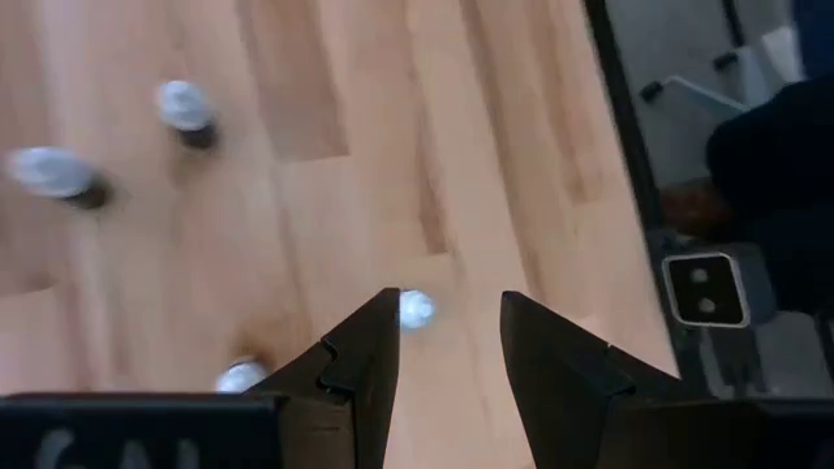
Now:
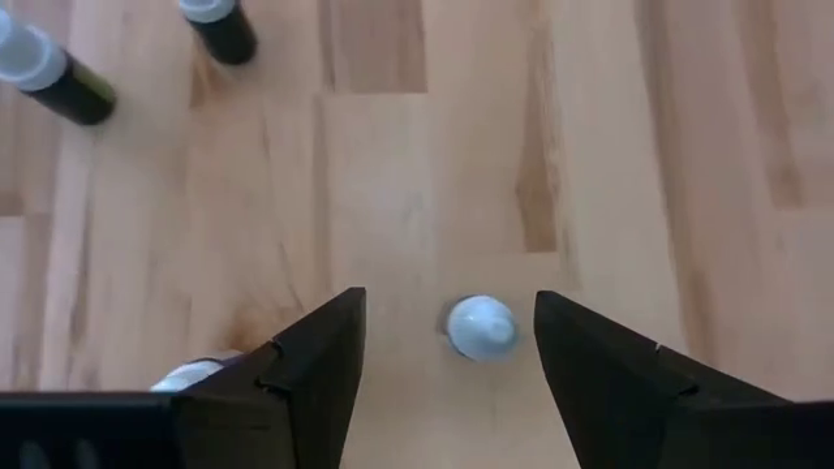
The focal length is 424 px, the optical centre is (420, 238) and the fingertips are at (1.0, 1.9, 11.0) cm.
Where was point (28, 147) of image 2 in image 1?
[42, 234]
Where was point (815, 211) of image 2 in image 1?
[596, 204]
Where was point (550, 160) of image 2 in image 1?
[437, 192]
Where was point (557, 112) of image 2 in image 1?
[437, 158]
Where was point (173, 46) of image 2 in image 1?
[151, 139]
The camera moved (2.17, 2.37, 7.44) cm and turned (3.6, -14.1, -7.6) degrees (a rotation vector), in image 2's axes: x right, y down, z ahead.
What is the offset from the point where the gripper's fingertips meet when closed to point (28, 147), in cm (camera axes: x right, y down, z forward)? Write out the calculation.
Same point in image 1: (42, 234)
Lens distortion: small
Without the rotation = (42, 234) rotated by (-3.6, 14.1, 7.6) degrees = (200, 223)
Shift in x = 200 - 28 = 172 px
Pixels from centre = 200 - 420 = -220 px
Depth = (focal length * move right - pixels from centre * move ahead) / shift = (424 * 2.17 - (-220) * 7.44) / 172 = (920.08 - (-1636.8)) / 172 = 2556.88 / 172 = 14.9 cm
Right of the camera ~ -14.0 cm
Down from the camera ~ -3.2 cm
Offset = (right, down, depth) - fingertips = (-14.0, -3.2, 14.9) - (1.0, 1.9, 11.0) = (-15.0, -5.1, 3.9) cm
Is that point where the fingertips would close? no
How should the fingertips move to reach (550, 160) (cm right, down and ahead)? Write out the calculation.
Same point in image 1: (437, 192)
Lens distortion: small
Without the rotation = (437, 192) rotated by (-3.6, 14.1, 7.6) degrees = (549, 227)
Shift in y = 227 - 160 = 67 px
Pixels from centre = 227 - 238 = -11 px
Depth = (focal length * move down - pixels from centre * move ahead) / shift = (424 * 2.37 - (-11) * 7.44) / 67 = (1004.88 - (-81.84)) / 67 = 1086.72 / 67 = 16.2 cm
Right of the camera = (x - centre x) * depth / focal length = (550 - 420) * 16.2 / 424 = 5.0 cm
Down from the camera = (y - centre y) * depth / focal length = (160 - 238) * 16.2 / 424 = -3.0 cm
Offset = (right, down, depth) - fingertips = (5.0, -3.0, 16.2) - (1.0, 1.9, 11.0) = (4.0, -4.9, 5.2) cm
Is that point where the fingertips would close? no
